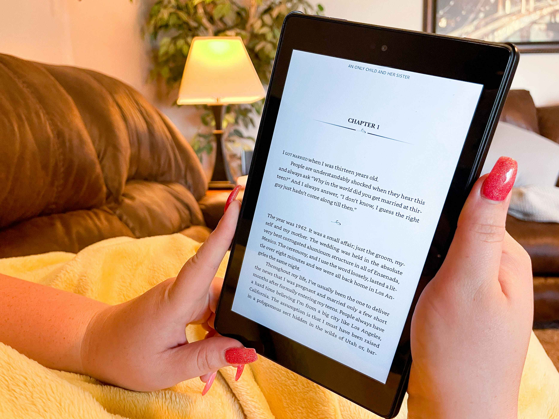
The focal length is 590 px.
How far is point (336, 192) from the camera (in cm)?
64.7
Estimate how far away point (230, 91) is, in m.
2.30
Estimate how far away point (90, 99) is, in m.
1.43
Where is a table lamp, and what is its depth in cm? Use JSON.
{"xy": [219, 86], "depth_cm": 228.9}
